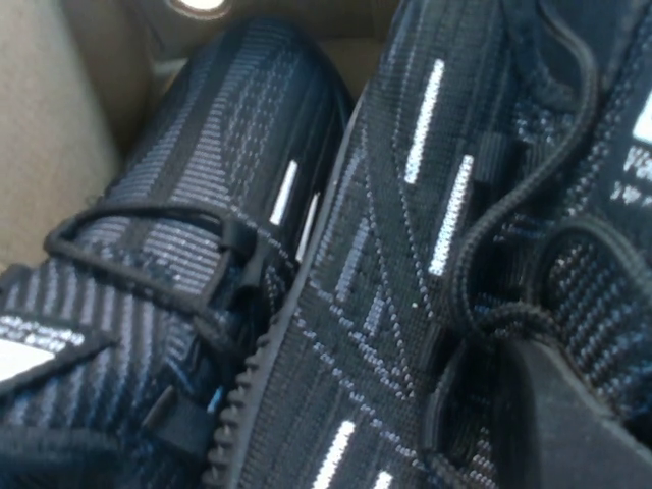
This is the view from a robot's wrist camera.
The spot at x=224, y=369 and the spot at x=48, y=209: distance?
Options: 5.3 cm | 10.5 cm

10.5 cm

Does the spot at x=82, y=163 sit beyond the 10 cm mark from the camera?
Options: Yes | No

Yes

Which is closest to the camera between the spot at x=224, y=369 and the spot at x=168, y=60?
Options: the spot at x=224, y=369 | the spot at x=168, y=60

the spot at x=224, y=369

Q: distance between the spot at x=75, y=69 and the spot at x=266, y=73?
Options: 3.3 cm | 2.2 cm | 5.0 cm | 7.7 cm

7.7 cm

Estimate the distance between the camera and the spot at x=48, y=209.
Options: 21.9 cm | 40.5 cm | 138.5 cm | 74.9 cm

21.9 cm

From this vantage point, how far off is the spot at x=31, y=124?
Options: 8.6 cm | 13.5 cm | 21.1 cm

21.1 cm

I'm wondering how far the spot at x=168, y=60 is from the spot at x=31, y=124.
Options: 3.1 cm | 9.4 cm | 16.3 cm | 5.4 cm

9.4 cm

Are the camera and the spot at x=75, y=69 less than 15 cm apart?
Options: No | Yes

No

